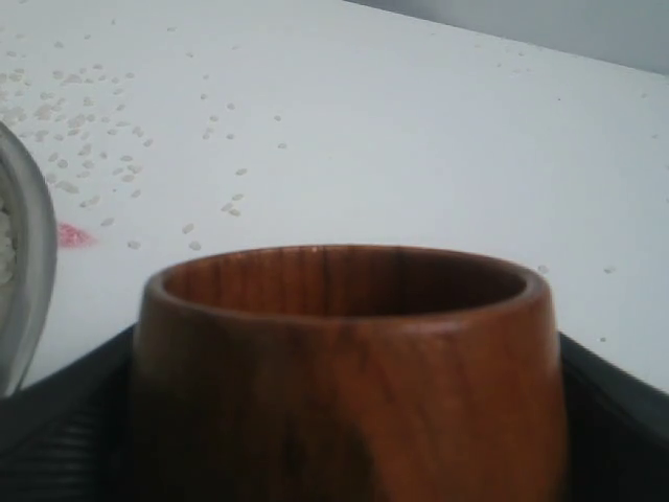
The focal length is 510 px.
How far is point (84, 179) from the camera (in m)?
0.208
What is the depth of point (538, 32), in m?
0.407
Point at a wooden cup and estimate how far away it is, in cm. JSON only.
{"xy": [344, 366], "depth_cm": 6.5}
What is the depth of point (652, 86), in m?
0.385
